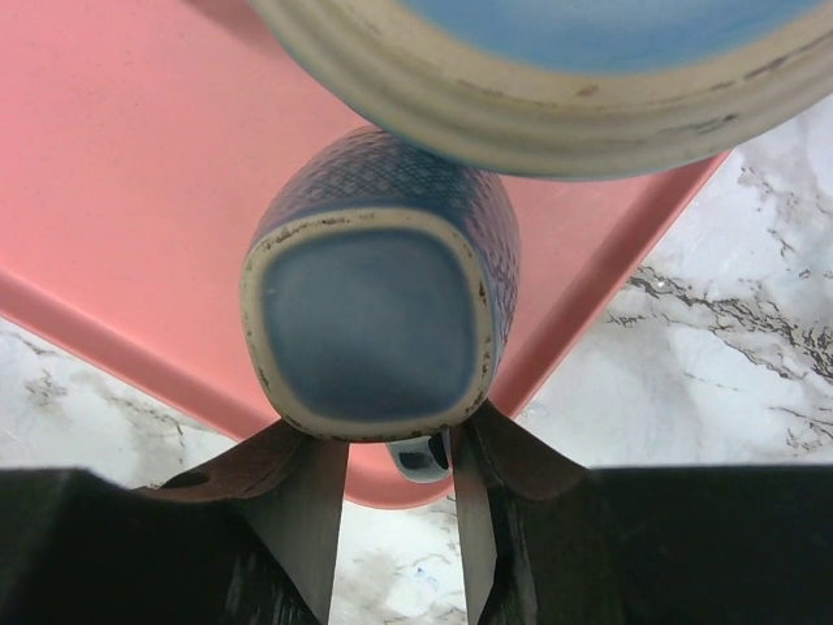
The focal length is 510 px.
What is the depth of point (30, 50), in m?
0.154
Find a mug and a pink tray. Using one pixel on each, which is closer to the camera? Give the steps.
Mug: at (380, 280), depth ≈ 8.1 cm
Pink tray: at (158, 120), depth ≈ 16.0 cm
Depths: 8.1 < 16.0
Closer to the camera: mug
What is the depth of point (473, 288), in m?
0.081
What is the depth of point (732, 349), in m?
0.180
